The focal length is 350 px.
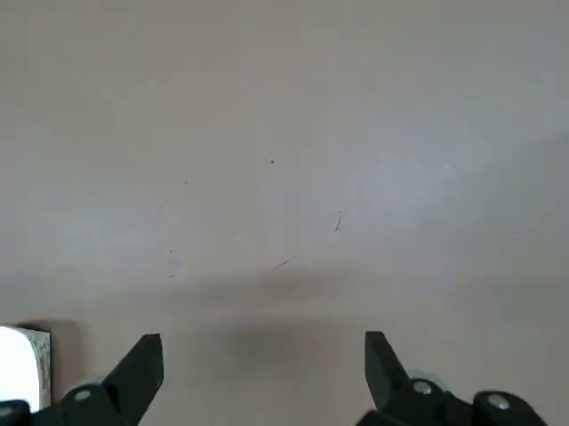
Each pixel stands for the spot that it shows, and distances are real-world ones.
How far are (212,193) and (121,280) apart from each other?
0.15m

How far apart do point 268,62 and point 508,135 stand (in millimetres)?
261

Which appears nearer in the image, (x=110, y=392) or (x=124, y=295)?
(x=110, y=392)

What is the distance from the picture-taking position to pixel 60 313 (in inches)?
16.24

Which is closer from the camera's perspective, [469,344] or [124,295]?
[469,344]

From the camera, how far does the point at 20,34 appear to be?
0.43m

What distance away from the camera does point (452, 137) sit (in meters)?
0.35

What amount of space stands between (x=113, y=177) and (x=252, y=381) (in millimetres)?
284

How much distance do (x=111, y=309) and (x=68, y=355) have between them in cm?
8.1

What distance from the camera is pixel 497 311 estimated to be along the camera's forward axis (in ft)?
1.11

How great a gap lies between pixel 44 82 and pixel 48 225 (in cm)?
17.9

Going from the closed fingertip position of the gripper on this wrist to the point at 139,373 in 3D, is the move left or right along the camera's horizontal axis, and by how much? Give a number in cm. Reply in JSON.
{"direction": "left", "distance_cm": 4.2}

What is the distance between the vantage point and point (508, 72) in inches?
13.54

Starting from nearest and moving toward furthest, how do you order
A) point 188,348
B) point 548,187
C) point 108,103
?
point 548,187
point 188,348
point 108,103

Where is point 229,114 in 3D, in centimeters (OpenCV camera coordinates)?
(-6.3, -11.2, 38.7)

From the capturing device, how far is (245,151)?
0.38m

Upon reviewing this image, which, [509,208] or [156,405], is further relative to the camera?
[156,405]

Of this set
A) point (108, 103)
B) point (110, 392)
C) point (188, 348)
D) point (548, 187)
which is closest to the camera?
point (110, 392)

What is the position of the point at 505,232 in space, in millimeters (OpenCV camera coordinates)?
(218, 18, 339)

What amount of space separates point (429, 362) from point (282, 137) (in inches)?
11.05

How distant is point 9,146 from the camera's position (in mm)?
431

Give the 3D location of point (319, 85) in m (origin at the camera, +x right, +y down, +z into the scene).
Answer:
(0.037, -0.140, 0.373)

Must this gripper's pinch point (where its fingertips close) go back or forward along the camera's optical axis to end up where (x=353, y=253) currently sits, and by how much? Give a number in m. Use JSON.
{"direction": "forward", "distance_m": 0.206}

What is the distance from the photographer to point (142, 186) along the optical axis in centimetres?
40.1

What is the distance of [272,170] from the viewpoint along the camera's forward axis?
0.38 metres

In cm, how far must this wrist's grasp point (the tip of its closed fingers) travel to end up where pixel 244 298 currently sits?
22.9

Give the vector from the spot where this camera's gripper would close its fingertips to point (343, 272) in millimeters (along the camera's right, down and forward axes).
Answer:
(69, 6, 207)
